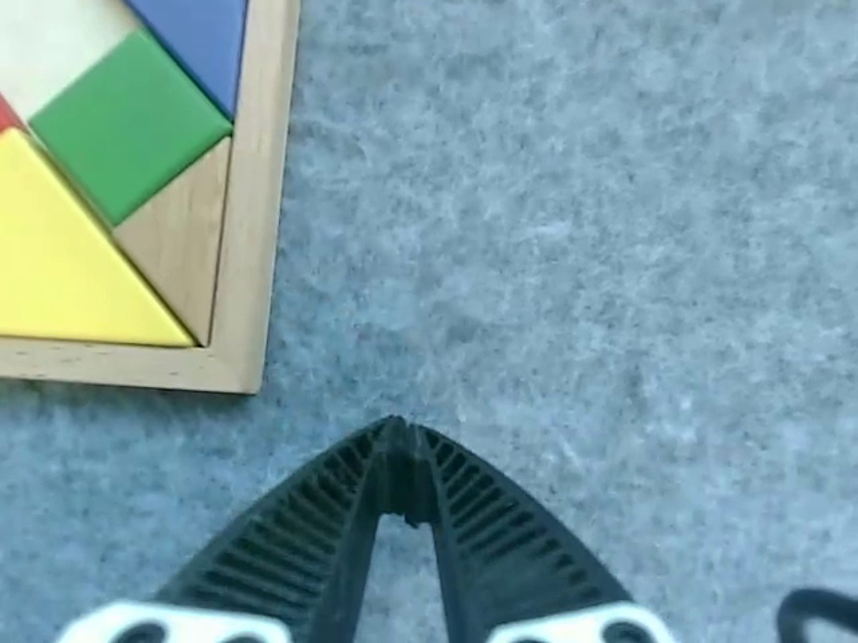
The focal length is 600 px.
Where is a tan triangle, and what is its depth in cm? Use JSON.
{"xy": [170, 237], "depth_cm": 13.5}
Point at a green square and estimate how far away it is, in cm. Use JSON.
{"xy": [126, 127], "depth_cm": 13.8}
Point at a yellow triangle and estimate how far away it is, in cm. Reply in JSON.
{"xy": [70, 287], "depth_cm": 13.4}
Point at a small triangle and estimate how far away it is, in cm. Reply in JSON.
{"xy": [201, 32], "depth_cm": 14.1}
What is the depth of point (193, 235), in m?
0.135
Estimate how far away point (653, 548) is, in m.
0.130
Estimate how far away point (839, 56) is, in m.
0.142
